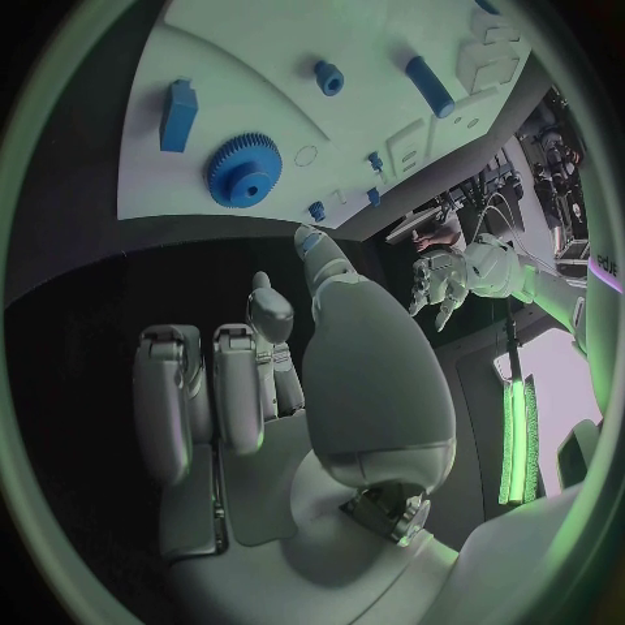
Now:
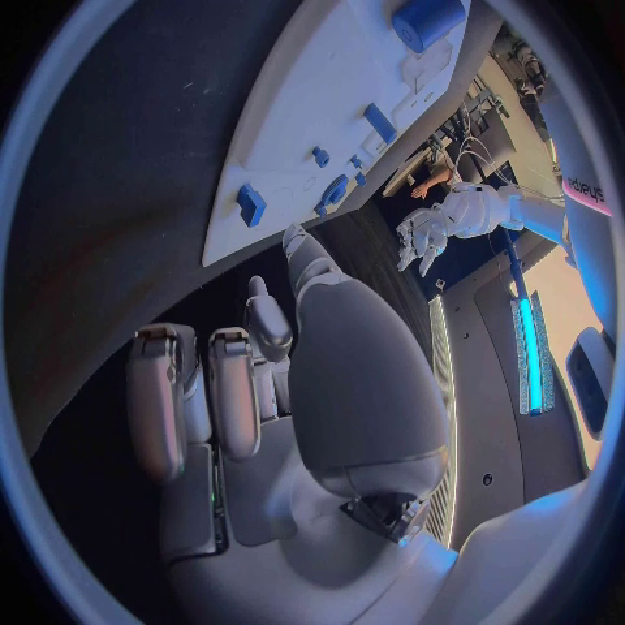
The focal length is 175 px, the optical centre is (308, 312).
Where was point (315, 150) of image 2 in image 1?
[318, 65]
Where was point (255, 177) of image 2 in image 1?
[204, 75]
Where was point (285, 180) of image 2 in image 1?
[264, 118]
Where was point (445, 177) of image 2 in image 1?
[448, 241]
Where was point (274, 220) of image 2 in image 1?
hidden
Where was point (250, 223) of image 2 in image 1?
[162, 140]
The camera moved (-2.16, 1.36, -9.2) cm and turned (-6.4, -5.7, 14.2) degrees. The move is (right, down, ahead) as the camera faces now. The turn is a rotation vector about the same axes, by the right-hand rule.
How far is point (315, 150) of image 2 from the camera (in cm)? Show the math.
Match in image 1: (318, 65)
Lens distortion: too large to triangulate
Depth ≈ 13.6 cm
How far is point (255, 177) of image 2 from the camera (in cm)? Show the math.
Match in image 1: (204, 75)
Lens distortion: too large to triangulate
Depth ≈ 13.3 cm
